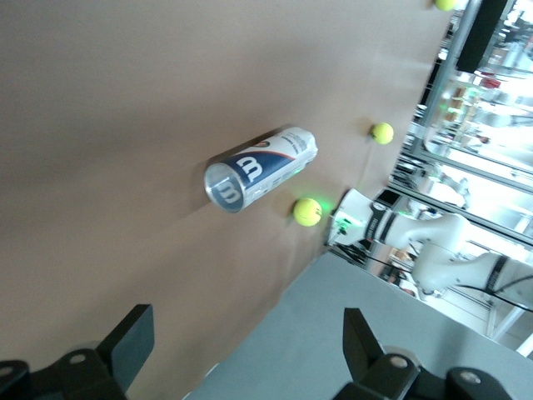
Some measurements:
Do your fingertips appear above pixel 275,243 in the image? No.
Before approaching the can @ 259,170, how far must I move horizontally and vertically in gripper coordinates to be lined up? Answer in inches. Go 0.2 in left and 3.3 in up.
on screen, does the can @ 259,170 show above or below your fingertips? The can @ 259,170 appears above the fingertips in the camera image.
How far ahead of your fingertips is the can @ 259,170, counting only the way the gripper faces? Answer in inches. Something like 11.8 in.
